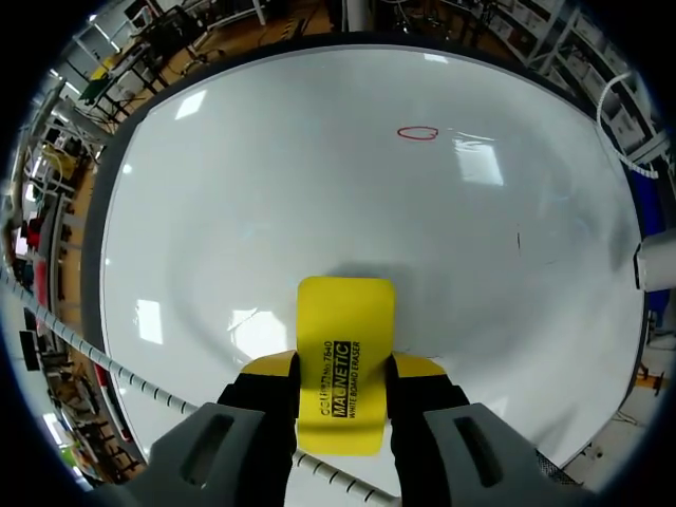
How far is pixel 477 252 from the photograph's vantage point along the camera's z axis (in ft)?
0.430

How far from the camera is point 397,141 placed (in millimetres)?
146

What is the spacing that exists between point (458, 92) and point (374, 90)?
3.42 inches

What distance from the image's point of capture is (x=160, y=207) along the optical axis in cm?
15.6

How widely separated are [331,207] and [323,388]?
0.350 feet

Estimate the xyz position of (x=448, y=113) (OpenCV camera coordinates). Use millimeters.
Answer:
(91, -126, 147)

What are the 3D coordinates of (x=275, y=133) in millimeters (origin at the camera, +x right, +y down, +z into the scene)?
(-55, -101, 154)

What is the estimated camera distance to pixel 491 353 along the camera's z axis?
0.396ft

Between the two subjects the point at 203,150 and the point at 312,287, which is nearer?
the point at 312,287

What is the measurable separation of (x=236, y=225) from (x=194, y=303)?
69mm

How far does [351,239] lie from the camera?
0.453ft

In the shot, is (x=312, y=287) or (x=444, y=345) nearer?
(x=312, y=287)

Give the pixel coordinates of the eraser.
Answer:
(344, 363)

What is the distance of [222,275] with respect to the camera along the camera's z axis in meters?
0.141

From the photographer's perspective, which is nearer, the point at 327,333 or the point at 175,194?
the point at 327,333

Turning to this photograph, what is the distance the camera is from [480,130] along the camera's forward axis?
0.471 feet

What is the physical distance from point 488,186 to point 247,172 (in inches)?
7.26

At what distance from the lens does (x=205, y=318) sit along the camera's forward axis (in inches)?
5.44
